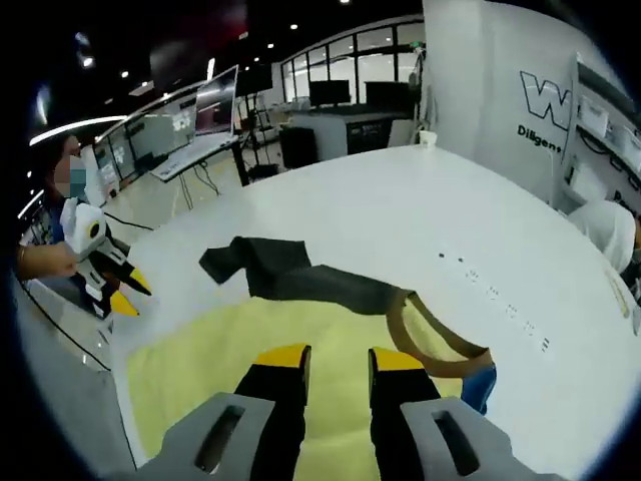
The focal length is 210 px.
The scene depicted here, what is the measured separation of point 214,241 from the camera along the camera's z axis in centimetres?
35.9

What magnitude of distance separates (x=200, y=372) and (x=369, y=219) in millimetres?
382

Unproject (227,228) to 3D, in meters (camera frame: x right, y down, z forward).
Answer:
(-0.204, -0.039, 0.386)

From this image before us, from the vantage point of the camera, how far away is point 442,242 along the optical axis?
0.368 meters

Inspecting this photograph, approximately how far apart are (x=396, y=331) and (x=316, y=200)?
1.083 feet

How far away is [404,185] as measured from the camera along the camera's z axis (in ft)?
1.796

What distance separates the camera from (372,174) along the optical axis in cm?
59.6

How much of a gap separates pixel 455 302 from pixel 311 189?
15.74 inches

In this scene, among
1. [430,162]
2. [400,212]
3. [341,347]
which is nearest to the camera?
[341,347]

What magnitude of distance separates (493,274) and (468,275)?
0.064 meters

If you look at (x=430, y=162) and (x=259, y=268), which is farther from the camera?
(x=430, y=162)

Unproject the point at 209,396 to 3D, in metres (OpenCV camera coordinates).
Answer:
(-0.132, 0.161, 0.162)

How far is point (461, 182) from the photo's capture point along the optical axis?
24.23 inches

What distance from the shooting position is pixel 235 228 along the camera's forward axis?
1.268 ft

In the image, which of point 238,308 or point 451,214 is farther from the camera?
point 451,214

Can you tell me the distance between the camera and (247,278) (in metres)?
0.294

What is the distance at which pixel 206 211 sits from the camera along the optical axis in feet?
1.434

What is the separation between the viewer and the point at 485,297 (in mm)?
268

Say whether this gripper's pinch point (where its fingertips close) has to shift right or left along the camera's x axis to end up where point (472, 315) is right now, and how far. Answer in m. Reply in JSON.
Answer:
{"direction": "right", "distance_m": 0.193}

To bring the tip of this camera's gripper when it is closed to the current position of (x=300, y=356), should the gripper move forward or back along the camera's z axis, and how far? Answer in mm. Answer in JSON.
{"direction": "back", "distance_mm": 32}

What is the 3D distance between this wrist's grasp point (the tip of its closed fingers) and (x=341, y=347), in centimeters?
10.6

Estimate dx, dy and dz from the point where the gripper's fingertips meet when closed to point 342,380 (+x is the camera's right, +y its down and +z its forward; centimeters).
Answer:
(0.0, 8.1, 6.1)

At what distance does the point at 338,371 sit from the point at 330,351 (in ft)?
0.084

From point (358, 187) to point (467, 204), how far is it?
0.312 m

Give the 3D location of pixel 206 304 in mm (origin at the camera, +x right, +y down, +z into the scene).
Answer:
(-175, 78, 256)

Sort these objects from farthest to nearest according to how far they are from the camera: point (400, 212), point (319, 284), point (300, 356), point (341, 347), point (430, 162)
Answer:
1. point (430, 162)
2. point (400, 212)
3. point (319, 284)
4. point (341, 347)
5. point (300, 356)

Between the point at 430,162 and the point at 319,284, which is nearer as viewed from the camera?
the point at 319,284
